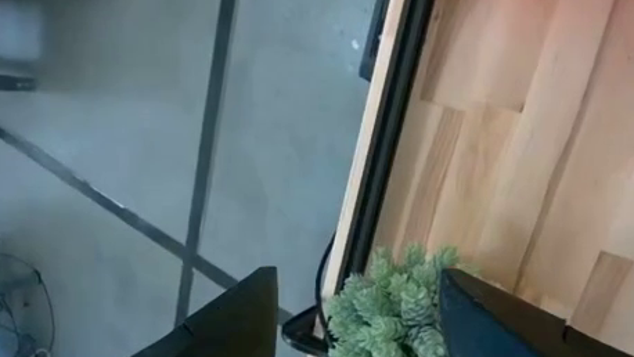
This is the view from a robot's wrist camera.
Is point (211, 310) in front of point (182, 313), as seen from the camera?
A: Yes
B: No
=> A
Point (627, 343) or point (57, 148), farther from camera?
A: point (627, 343)
B: point (57, 148)
=> B
Please identify which of point (273, 11) and point (359, 325) is nearest the camera.
A: point (359, 325)
B: point (273, 11)
=> A
What's the range from the camera to point (32, 199)?
A: 8.6 ft
B: 5.8 ft
=> A
